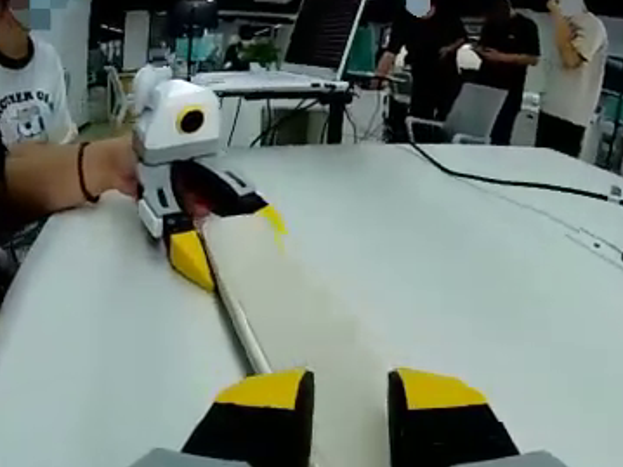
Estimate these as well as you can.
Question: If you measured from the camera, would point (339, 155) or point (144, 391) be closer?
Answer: point (144, 391)

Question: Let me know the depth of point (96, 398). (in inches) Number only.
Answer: 6.3

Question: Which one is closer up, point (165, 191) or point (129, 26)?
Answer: point (165, 191)

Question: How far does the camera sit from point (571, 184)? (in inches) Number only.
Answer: 22.7

